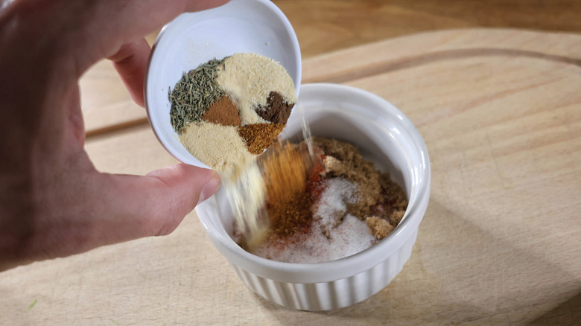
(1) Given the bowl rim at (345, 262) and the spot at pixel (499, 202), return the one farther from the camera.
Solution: The spot at pixel (499, 202)
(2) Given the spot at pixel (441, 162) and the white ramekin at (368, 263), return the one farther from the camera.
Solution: The spot at pixel (441, 162)
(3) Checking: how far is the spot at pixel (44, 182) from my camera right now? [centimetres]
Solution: 24.3 centimetres
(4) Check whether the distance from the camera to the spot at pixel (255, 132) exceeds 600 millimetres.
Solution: Nope
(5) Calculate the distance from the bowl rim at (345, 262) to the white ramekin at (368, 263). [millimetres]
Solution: 9 millimetres
